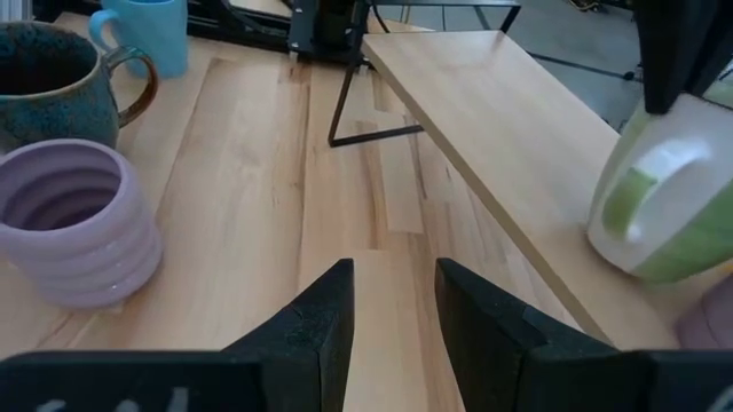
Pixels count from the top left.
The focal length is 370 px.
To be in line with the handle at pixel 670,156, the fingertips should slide 15.3 centimetres to the right.
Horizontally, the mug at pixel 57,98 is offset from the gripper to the left.
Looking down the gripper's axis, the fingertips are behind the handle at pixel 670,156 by 9.8 centimetres.
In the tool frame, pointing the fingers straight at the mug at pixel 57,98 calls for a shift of 23.4 centimetres to the left and 3.7 centimetres up.
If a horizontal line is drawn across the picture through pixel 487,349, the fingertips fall above it.
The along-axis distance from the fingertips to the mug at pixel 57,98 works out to 18.2 centimetres.
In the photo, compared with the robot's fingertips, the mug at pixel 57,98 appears higher.
